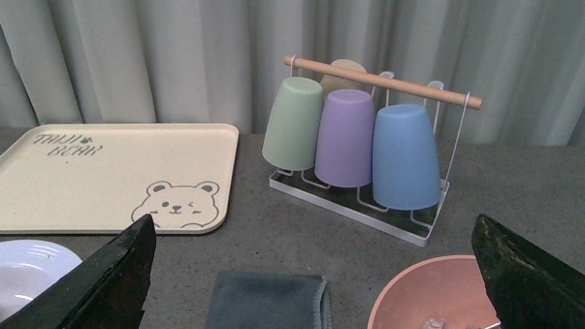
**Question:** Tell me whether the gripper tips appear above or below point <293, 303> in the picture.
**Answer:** The gripper tips appear above point <293, 303> in the picture.

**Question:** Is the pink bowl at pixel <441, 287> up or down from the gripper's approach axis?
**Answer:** In the tool frame, pointing straight at the pink bowl at pixel <441, 287> requires the gripper to move down.

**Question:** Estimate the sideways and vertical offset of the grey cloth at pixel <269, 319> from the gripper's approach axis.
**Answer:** You'd move 1.4 centimeters to the left and 27.2 centimeters down.

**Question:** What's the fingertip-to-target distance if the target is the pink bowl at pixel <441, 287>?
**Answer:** 29.1 centimeters away.

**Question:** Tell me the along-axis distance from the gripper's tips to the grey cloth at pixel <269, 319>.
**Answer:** Estimated 16.0 centimeters.

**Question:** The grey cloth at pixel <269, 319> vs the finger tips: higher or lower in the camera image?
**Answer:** In the camera image, the grey cloth at pixel <269, 319> appears lower than the finger tips.

